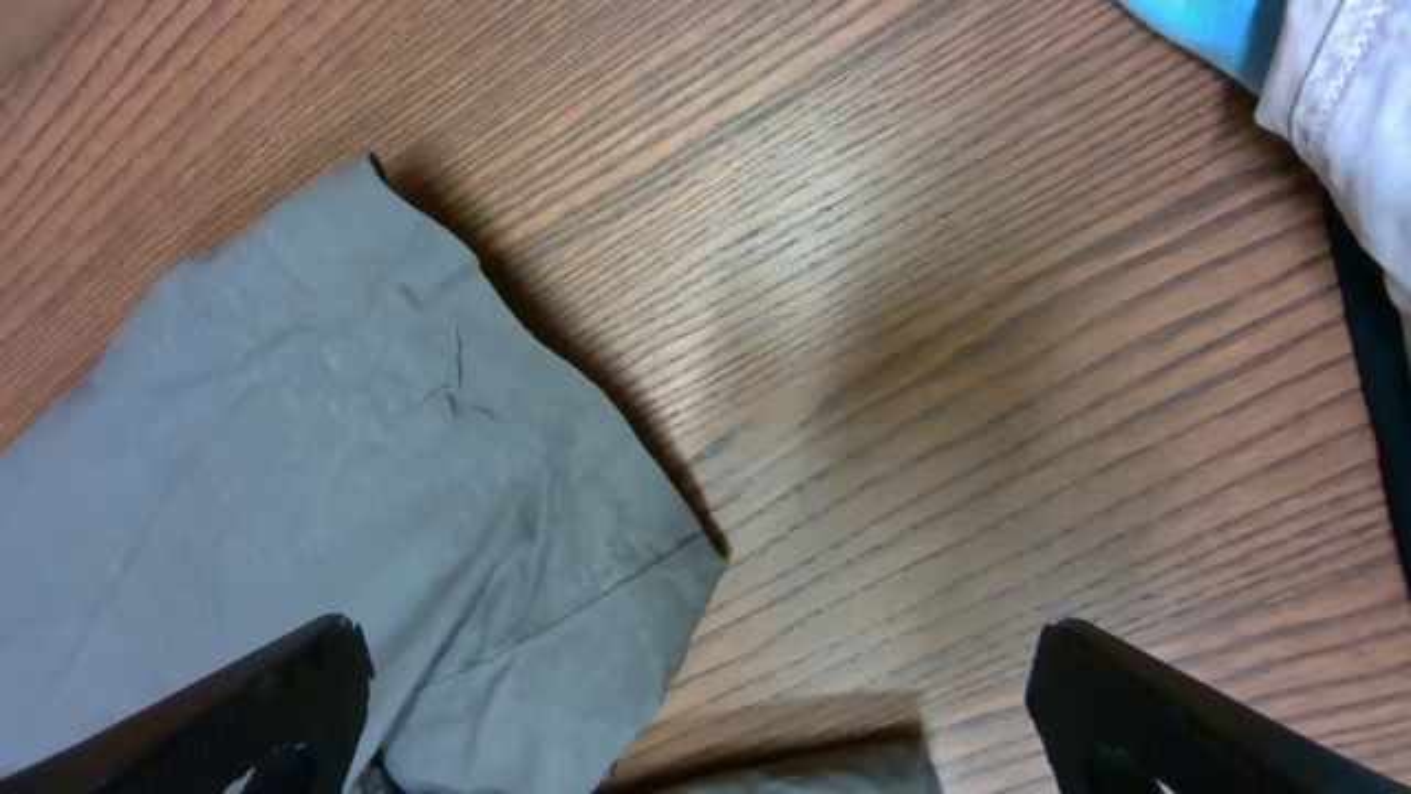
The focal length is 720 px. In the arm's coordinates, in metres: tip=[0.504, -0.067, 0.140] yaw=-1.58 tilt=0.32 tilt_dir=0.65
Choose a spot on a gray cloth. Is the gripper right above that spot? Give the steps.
Gray cloth: at (325, 448)
Spot straight below the gripper: (788, 426)
Gap right in the picture: about -0.178 m
Gap up in the picture: about -0.020 m
Picture right, in the arm's axes = (cos(yaw), sin(yaw)) = (cos(-1.58), sin(-1.58)) = (-0.009, -1.000)
Picture up, in the arm's axes = (-sin(yaw), cos(yaw)) = (1.000, -0.009)
Move = gap right * picture right + gap up * picture up = -0.178 * (-0.009, -1.000) + (-0.020) * (1.000, -0.009) = (-0.018, 0.178) m
New position = tip + move = (0.504, -0.067) + (-0.018, 0.178) = (0.486, 0.111) m
Distance to move = sqrt((-0.018)^2 + 0.178^2) = 0.179 m
Lined up (within 0.02 m)? 0.179 >= 0.02, so no
